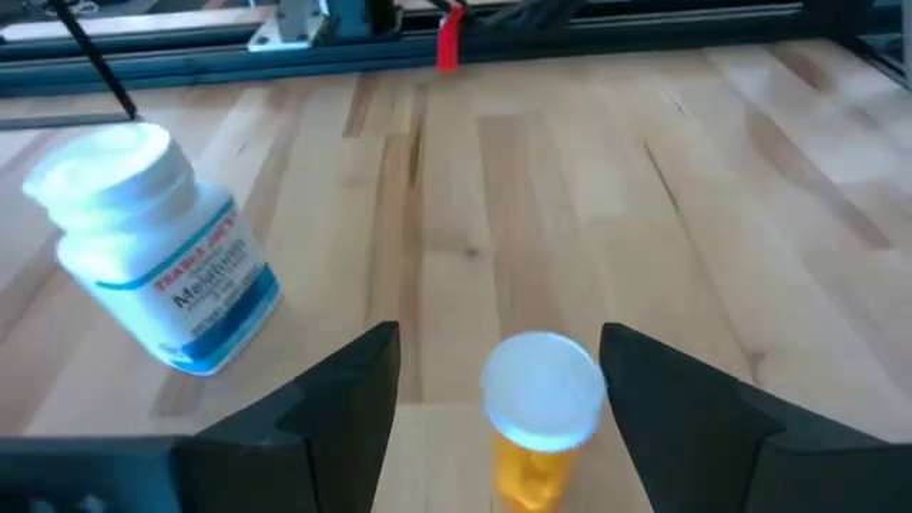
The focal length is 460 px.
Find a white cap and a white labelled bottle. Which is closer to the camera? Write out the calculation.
White cap: at (539, 415), depth ≈ 9.4 cm
White labelled bottle: at (150, 242), depth ≈ 13.8 cm
Depths: 9.4 < 13.8
Answer: white cap
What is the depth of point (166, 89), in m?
0.35
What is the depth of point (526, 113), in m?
0.30
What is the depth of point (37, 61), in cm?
35.5
